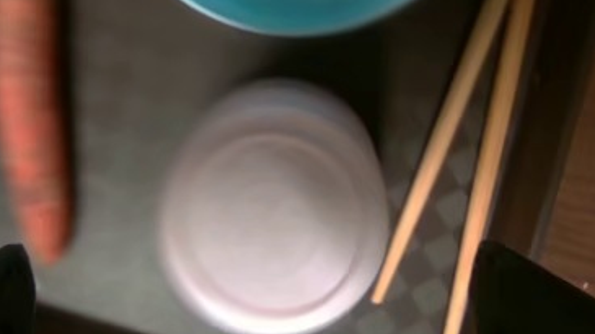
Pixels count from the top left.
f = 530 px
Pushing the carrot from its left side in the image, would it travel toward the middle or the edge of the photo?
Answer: the middle
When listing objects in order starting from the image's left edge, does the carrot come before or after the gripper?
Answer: before
